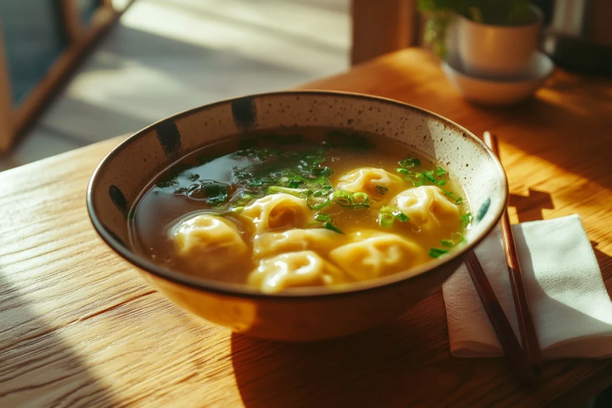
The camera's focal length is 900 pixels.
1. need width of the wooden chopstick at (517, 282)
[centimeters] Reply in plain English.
The width of the wooden chopstick at (517, 282) is 0.7 centimeters.
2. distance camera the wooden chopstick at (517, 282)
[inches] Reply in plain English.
Along the camera's viewing axis, the wooden chopstick at (517, 282) is 19.1 inches out.
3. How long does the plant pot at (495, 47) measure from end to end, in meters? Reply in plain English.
The true length of the plant pot at (495, 47), not its pixel size, is 0.068 meters.
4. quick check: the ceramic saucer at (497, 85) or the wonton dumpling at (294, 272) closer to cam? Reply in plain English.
Of the two, the ceramic saucer at (497, 85) and the wonton dumpling at (294, 272), the one nearest the camera is the wonton dumpling.
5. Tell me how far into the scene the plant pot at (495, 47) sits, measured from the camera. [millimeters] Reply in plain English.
In camera coordinates, the plant pot at (495, 47) has a depth of 729 millimeters.
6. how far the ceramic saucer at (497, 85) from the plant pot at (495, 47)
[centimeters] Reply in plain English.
As the crow flies, the ceramic saucer at (497, 85) to the plant pot at (495, 47) is 4.2 centimeters.
